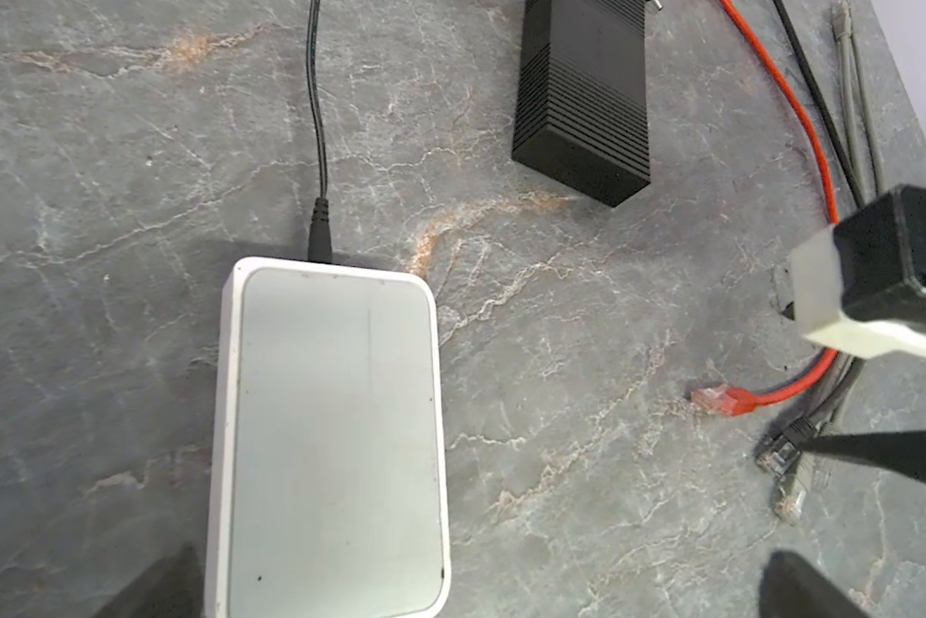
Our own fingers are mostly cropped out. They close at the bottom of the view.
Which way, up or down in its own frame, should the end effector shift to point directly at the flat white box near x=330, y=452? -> Down
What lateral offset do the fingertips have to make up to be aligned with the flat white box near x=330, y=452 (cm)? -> Left by 3.9 centimetres
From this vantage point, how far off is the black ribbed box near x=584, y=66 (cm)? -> 29.2 centimetres
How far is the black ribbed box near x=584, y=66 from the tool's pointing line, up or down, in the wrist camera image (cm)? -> Up by 3.8 centimetres
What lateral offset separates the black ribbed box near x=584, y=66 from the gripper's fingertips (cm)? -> Right by 6.4 centimetres
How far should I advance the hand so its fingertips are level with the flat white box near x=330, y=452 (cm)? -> 7.4 centimetres
